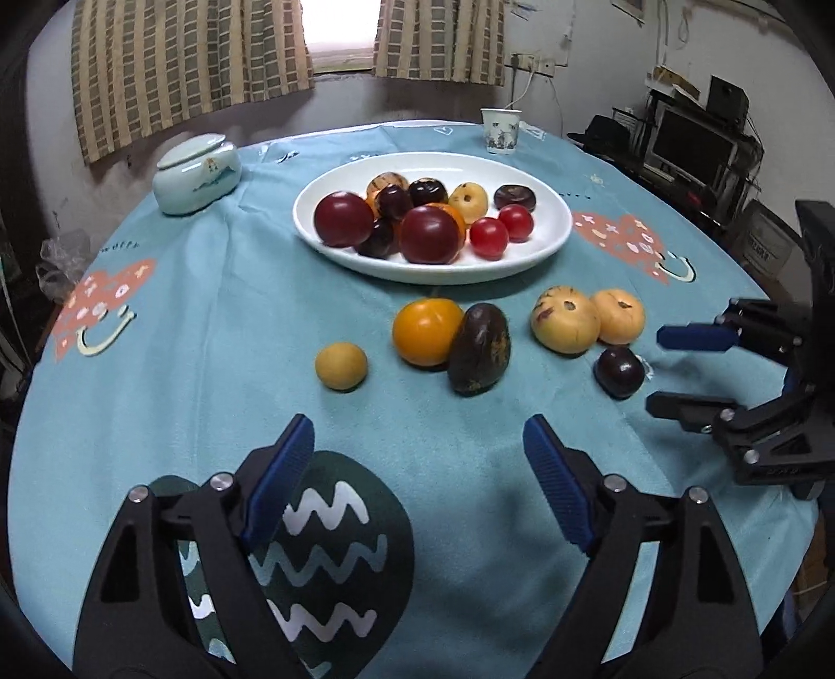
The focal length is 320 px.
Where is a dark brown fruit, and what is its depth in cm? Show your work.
Position in the image: (479, 352)
Edge pixels: (472, 394), (489, 303)
Apparent size = sqrt((489 - 472)^2 + (394 - 303)^2) = 93 px
Physical size ≈ 4.7 cm
Depth = focal length * physical size / apparent size = 320 * 4.7 / 93 = 16.2 cm
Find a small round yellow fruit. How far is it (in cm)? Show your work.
Position in the image: (340, 364)
Edge pixels: (315, 366), (367, 366)
Apparent size = 367 - 315 = 52 px
Physical size ≈ 2.7 cm
Depth = focal length * physical size / apparent size = 320 * 2.7 / 52 = 16.6 cm
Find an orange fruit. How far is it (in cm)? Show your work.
Position in the image: (424, 328)
Edge pixels: (411, 363), (436, 298)
Apparent size = sqrt((436 - 411)^2 + (363 - 298)^2) = 70 px
Physical size ≈ 3.7 cm
Depth = focal length * physical size / apparent size = 320 * 3.7 / 70 = 16.9 cm
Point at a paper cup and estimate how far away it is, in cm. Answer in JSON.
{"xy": [500, 121], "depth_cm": 44.7}
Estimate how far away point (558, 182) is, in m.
0.41
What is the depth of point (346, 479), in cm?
13.0
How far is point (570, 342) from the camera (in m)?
0.18
